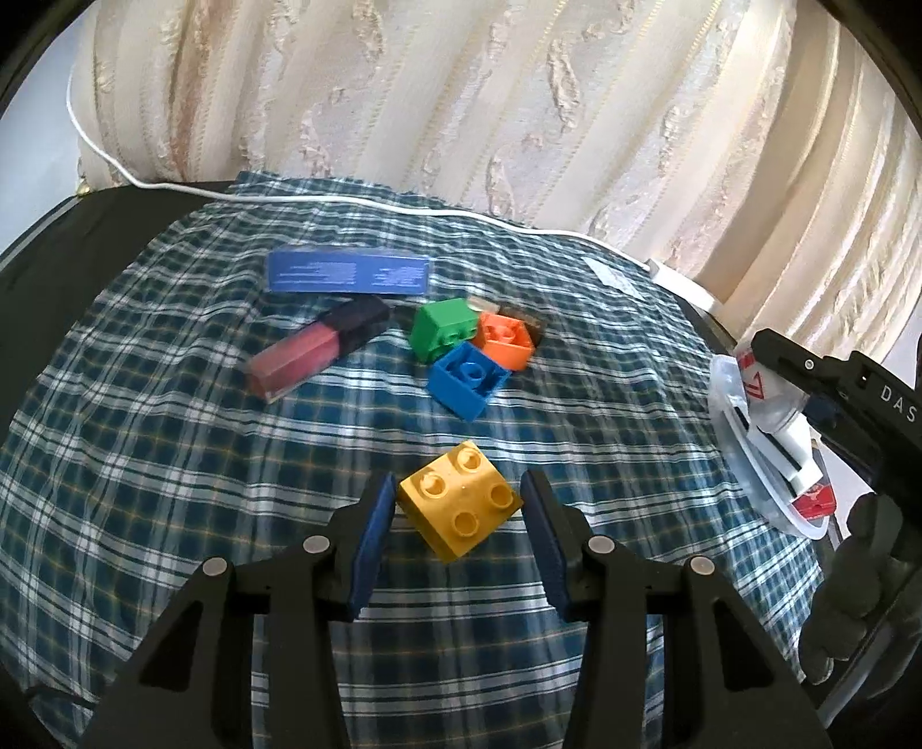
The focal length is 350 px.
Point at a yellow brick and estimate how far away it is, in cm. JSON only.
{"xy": [458, 507], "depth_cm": 10.8}
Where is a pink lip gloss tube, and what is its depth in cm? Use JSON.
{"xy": [317, 355], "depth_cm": 17.0}
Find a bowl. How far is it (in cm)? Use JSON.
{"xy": [728, 427], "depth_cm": 22.5}
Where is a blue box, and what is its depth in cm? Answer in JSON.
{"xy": [349, 275], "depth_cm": 19.5}
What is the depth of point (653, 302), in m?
0.421
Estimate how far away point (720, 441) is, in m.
0.242
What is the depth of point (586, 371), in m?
0.253
